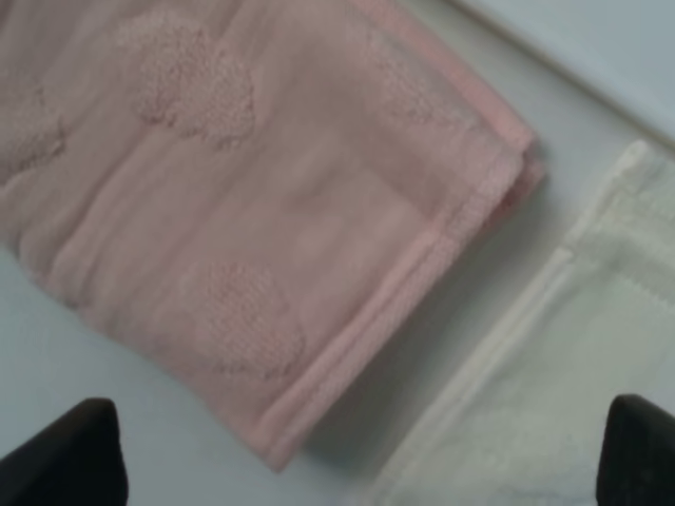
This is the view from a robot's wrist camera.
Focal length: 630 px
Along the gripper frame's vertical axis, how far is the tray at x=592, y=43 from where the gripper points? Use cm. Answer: Up 6.0 centimeters
